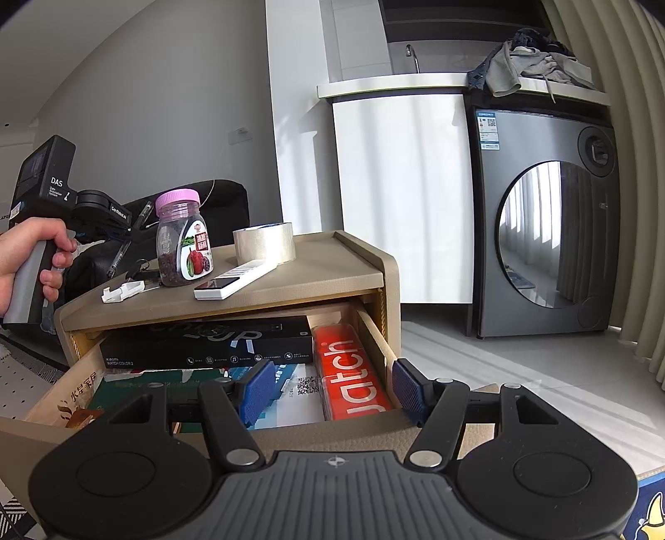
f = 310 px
From the look of it, the red box located at (353, 374) is 29.5 cm from the camera.
The nearer to the camera, of the open drawer located at (376, 332) and the spot at (543, 155), is the open drawer located at (376, 332).
When the spot at (316, 303) and the spot at (547, 129) are compared by camera distance, the farther is the spot at (547, 129).
The distance separating the open drawer located at (376, 332) and the red box located at (353, 374) is roughly 4.7 cm.
Relative to the camera, the spot at (551, 197) is deeper than the spot at (214, 416) by 71.2 cm.
From where the picture was taken, the spot at (531, 329) is about 93.6 cm away.
The spot at (501, 148) has a depth from the camera of 78.5 cm.
